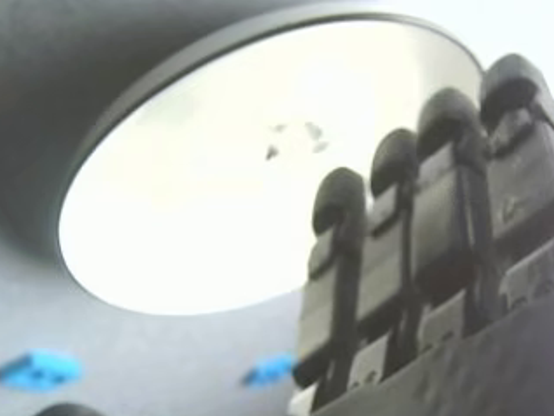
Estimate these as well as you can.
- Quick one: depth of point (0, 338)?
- Its depth is about 0.307m.
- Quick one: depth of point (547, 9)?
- Its depth is about 0.255m.
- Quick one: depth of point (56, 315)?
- Its depth is about 0.312m.
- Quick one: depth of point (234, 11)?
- Its depth is about 0.197m.
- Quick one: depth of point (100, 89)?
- Its depth is about 0.203m.
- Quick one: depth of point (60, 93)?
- Its depth is about 0.199m.
